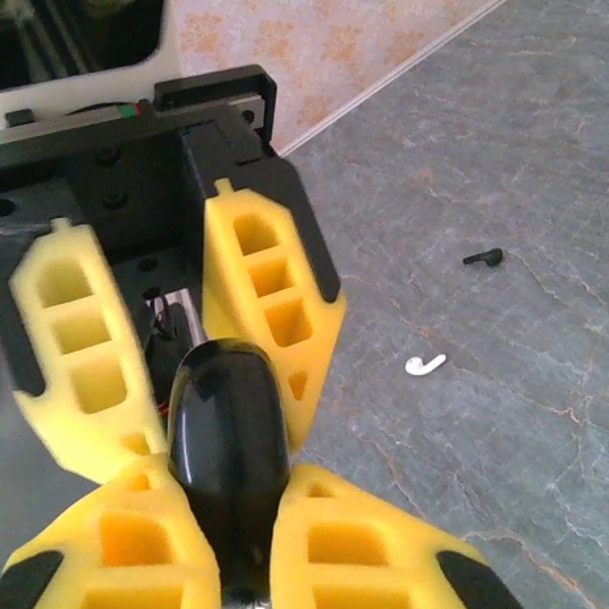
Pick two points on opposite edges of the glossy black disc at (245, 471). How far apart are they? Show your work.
Physical size ≈ 1.8 cm
Endpoints: (174, 477), (289, 469)
Apparent size = √((289 - 174)² + (477 - 469)²) = 115 px
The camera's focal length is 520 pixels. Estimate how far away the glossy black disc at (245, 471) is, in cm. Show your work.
Distance from the camera = focal length · physical size / apparent size = 520 · 1.8 / 115 = 8.1 cm
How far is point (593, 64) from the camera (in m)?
0.488
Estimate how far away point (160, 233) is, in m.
0.156
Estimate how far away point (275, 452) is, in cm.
8.2
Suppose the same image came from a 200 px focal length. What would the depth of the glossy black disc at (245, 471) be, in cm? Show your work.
Distance from the camera = focal length · physical size / apparent size = 200 · 1.8 / 115 = 3.1 cm
